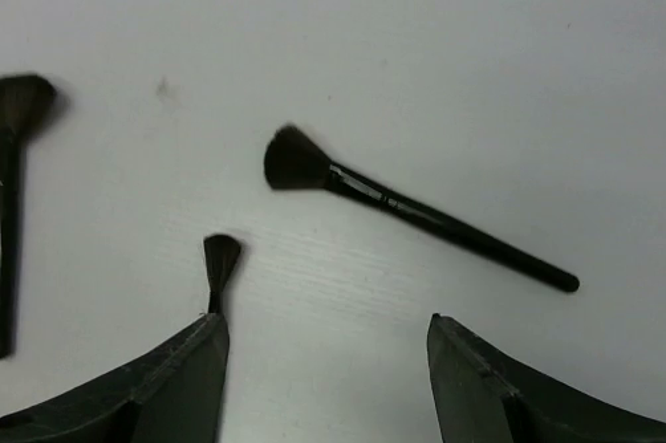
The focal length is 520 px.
forward reach from fingertips to the black angled brush near (297, 162) = 16 centimetres
